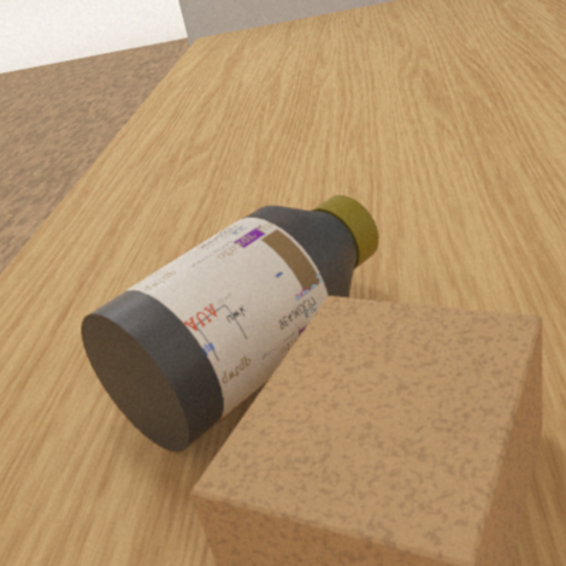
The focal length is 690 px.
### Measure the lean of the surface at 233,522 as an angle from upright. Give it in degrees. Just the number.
0

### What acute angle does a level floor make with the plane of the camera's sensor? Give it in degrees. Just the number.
60

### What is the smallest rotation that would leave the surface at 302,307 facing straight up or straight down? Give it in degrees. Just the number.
81

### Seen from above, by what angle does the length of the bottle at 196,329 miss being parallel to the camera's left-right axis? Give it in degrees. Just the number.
47

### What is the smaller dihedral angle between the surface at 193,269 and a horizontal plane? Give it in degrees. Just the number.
7

